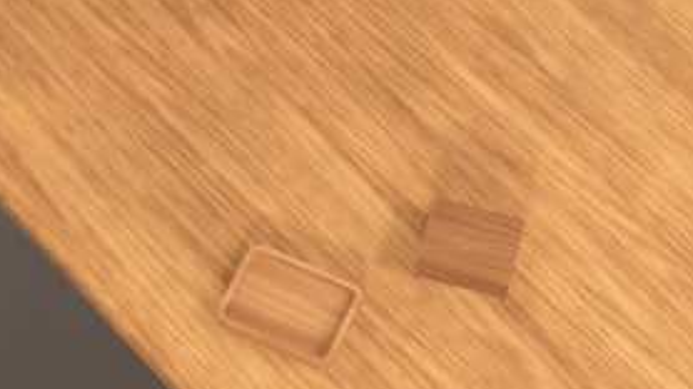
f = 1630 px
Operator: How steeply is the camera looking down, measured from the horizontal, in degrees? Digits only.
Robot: 65
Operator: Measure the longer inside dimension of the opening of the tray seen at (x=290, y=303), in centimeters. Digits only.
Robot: 7
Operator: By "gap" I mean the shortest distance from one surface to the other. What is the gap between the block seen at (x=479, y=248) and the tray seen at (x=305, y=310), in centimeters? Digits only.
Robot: 4
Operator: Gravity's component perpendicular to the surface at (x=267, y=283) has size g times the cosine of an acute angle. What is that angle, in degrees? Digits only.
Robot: 0
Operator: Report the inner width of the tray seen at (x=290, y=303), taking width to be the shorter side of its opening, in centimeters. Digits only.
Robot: 5
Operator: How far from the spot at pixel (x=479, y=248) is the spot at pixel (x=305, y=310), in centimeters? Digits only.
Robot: 11
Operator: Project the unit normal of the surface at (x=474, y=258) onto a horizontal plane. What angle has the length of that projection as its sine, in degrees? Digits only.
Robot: 0
